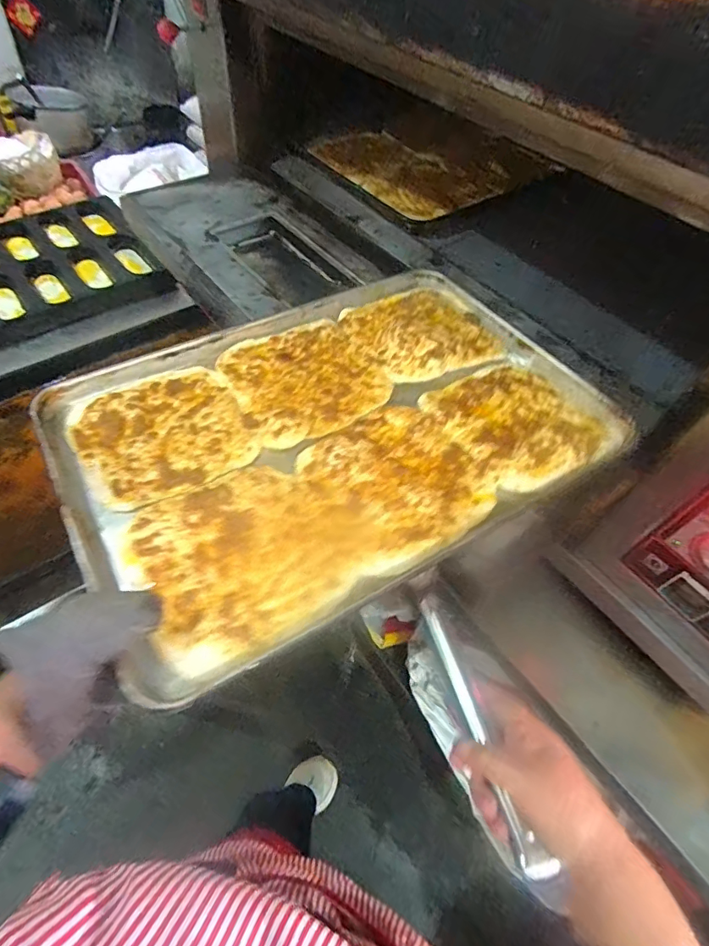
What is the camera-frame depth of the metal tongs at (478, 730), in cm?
39.6
